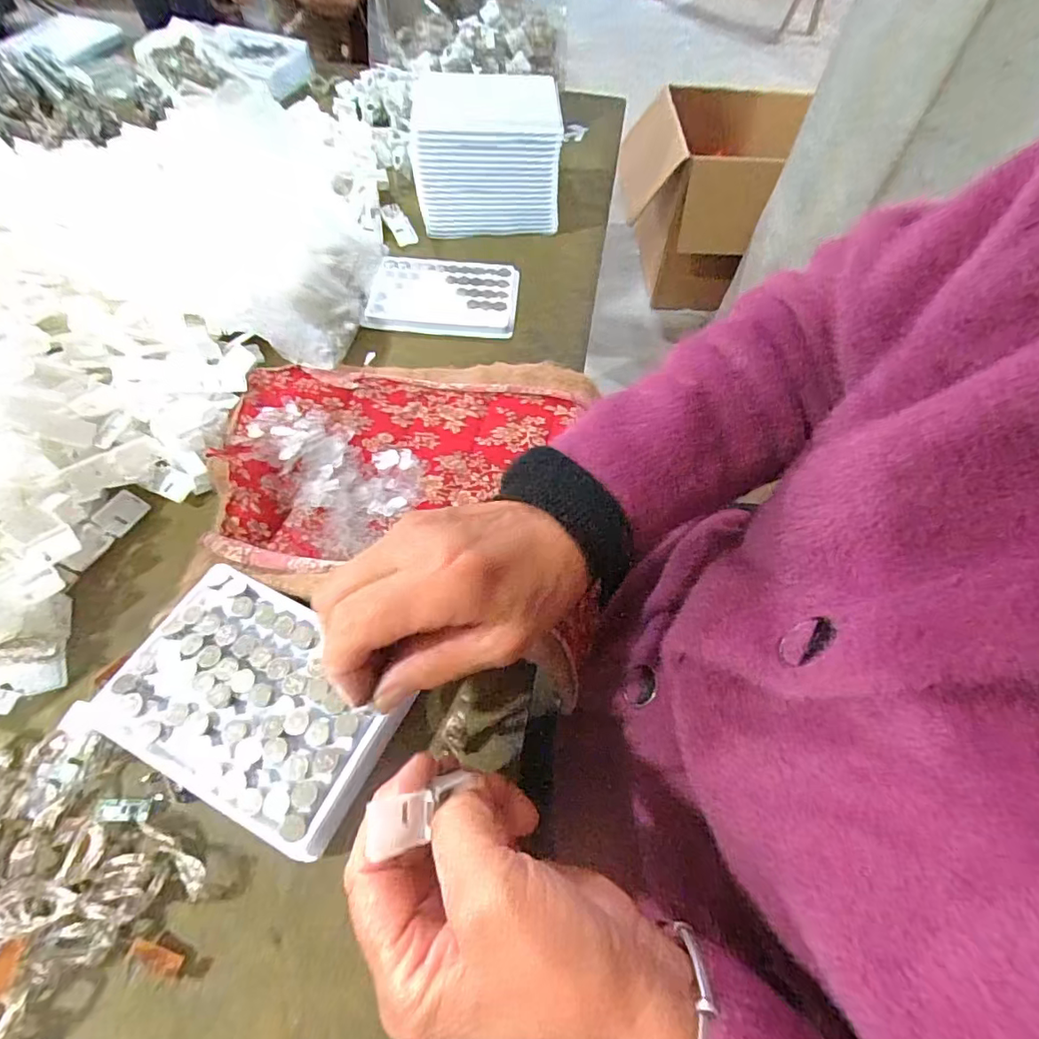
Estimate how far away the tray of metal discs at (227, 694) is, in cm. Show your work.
Edges: (145, 639), (364, 785)
True span: about 13.3 cm
Apparent span = sqrt((364 - 145)^2 + (785 - 639)^2) = 263 px
Focal length: about 540 px
Depth = focal length * true span / apparent span = 540 * 13.3 / 263 = 27.3 cm
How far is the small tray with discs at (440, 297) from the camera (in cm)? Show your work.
Edges: (368, 292), (517, 303)
True span: about 13.0 cm
Apparent span = sqrt((517 - 368)^2 + (303 - 292)^2) = 149 px
Depth = focal length * true span / apparent span = 540 * 13.0 / 149 = 47.1 cm
